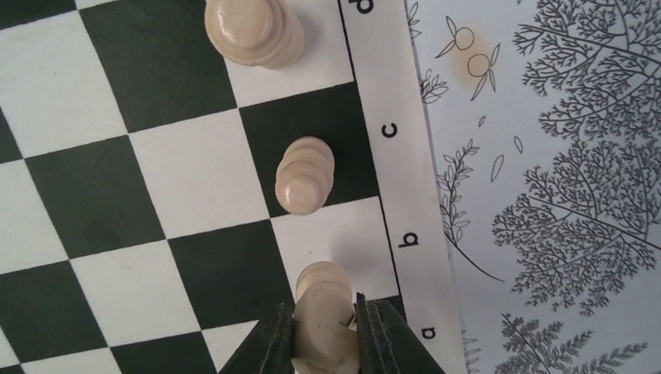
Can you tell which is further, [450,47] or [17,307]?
[17,307]

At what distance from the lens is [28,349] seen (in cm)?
13.9

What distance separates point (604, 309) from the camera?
13.4cm

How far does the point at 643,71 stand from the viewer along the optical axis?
4.46 inches

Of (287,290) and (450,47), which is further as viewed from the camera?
(287,290)

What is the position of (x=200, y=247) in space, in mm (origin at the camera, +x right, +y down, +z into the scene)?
(-45, 21, 128)

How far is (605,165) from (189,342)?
0.156 metres

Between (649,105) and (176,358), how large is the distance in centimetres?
18.2

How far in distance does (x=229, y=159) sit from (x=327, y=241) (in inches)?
1.66

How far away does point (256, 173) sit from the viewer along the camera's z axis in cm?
12.1

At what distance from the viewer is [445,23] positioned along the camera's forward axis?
0.362 ft

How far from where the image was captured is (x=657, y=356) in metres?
0.139

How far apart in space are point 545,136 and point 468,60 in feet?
0.114

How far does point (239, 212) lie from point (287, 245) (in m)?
0.020

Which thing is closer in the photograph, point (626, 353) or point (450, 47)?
point (450, 47)

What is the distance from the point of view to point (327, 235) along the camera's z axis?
0.415ft

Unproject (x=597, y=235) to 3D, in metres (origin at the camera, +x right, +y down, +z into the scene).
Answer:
(0.090, 0.017, 0.127)

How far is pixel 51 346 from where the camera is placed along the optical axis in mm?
139

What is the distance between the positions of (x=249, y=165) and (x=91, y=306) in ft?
0.267

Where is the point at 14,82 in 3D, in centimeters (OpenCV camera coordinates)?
(-9.8, -3.2, 11.4)

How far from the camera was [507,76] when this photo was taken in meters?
0.114
